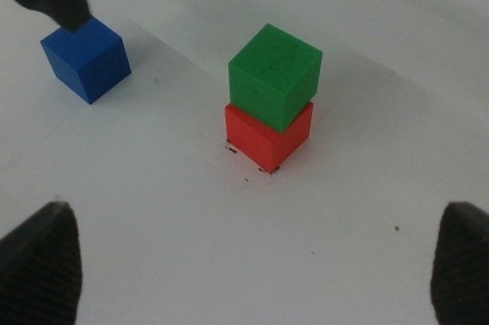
fingertip-to-blue cube at pixel x=87, y=52 distance	40.4 cm.
end effector tip to the green cube at pixel x=275, y=65 distance	29.5 cm.
